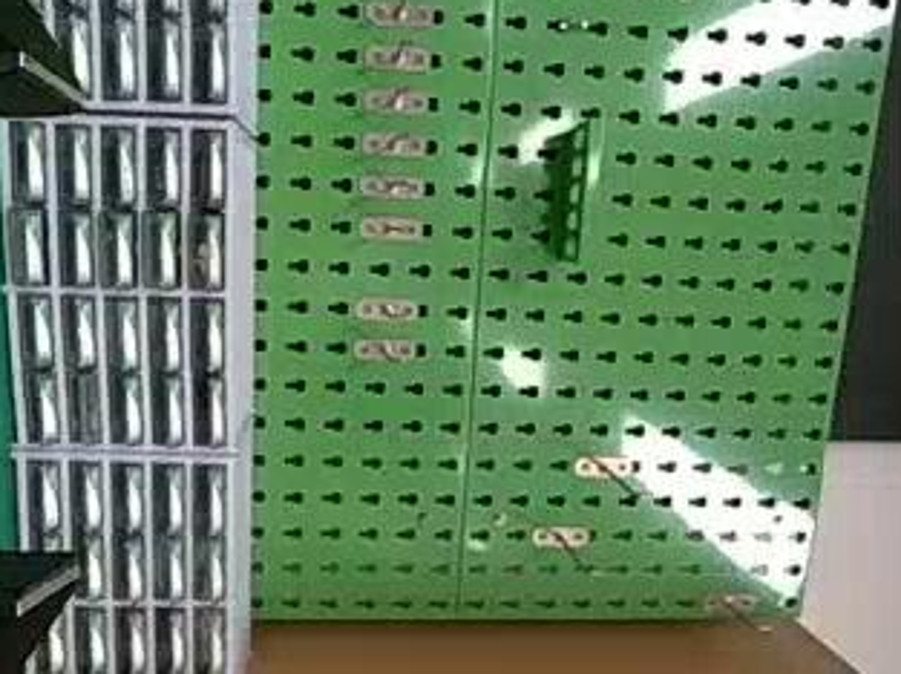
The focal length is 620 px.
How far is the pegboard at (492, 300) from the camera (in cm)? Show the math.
True size ≈ 75.9 cm
Edges: (260, 300), (847, 300)
Size in pixels = 847 − 260 = 587 px
Distance = focal length × true size / size in pixels = 620 × 75.9 / 587 = 80.2 cm
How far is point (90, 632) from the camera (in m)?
0.652
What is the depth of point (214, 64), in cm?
57.8
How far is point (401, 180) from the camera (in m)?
0.753
